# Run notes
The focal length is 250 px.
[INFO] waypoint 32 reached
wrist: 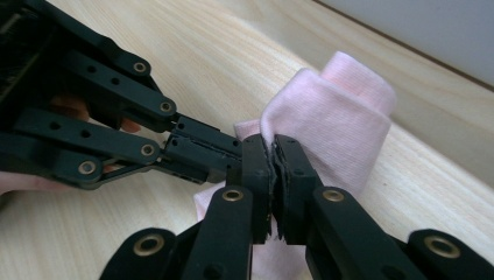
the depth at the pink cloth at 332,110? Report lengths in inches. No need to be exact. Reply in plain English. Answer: The pink cloth at 332,110 sits about 4 inches away.
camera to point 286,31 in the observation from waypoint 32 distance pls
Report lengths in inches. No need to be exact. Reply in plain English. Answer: Roughly 7 inches.
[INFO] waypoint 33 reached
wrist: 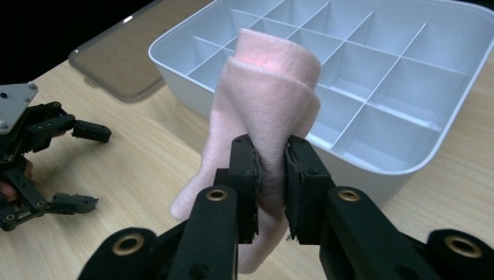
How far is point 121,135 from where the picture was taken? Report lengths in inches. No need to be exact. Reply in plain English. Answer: Estimated at 13 inches.
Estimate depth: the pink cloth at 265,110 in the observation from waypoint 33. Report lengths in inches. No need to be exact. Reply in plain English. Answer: The depth is 3 inches.
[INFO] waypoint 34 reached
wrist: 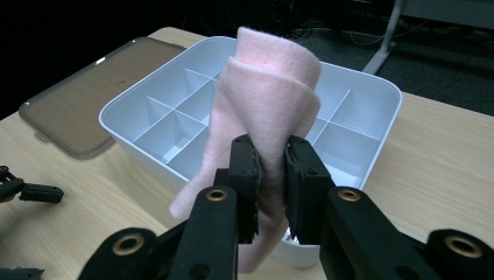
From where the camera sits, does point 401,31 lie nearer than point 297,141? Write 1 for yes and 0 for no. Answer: 0
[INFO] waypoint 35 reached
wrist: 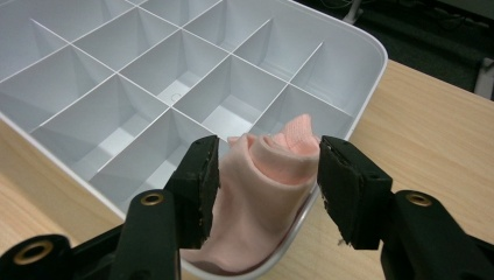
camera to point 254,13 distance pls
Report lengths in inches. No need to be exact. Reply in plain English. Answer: That's 11 inches.
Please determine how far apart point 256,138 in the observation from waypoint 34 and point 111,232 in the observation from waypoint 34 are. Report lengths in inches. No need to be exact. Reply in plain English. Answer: It comes to 11 inches.
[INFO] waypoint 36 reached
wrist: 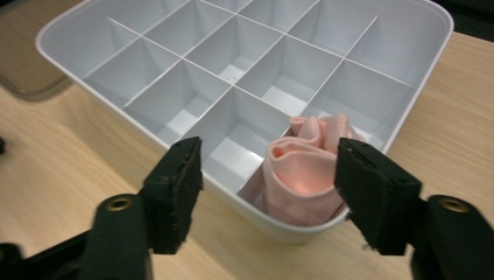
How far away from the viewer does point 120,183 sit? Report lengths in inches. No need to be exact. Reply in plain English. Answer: Roughly 9 inches.
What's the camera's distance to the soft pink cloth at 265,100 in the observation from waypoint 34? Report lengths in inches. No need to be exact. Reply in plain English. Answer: I'd say 3 inches.
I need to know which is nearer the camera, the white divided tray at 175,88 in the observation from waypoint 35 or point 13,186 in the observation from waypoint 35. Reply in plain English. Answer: Point 13,186 in the observation from waypoint 35, by the look of it.
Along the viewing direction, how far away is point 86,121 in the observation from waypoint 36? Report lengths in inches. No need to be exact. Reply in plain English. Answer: Somewhere near 11 inches.
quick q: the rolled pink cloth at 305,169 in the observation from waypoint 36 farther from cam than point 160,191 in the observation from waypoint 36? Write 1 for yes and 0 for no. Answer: 1
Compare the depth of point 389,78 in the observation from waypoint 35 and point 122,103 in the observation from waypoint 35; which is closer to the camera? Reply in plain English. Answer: Point 122,103 in the observation from waypoint 35 is nearer.
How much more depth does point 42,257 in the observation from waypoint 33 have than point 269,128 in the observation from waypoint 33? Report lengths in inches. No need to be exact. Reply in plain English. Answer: Approximately 6 inches.
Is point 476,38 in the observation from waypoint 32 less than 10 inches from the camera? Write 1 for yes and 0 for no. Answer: 1
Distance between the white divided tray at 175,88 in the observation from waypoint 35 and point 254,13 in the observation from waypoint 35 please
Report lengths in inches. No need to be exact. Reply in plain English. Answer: About 5 inches.
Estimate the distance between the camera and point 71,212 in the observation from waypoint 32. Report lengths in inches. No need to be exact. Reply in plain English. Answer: The depth is 6 inches.
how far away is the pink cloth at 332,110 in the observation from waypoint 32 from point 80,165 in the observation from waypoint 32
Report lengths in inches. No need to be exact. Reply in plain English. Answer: ~4 inches
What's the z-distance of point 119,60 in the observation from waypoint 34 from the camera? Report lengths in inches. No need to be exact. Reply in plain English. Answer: I'd say 22 inches.
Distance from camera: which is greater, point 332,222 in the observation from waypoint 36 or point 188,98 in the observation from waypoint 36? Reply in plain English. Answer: It's point 188,98 in the observation from waypoint 36.
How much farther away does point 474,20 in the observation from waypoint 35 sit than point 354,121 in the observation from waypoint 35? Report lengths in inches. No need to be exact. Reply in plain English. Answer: About 53 inches further away.
